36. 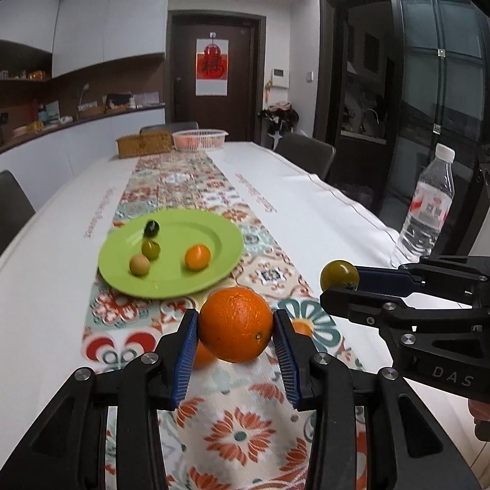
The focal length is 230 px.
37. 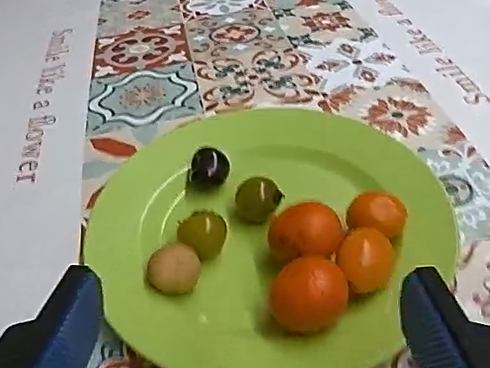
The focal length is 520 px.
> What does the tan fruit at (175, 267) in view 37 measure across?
2.8 centimeters.
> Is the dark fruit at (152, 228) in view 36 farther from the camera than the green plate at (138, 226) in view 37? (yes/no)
Yes.
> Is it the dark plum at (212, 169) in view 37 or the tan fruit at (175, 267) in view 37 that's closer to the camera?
The tan fruit.
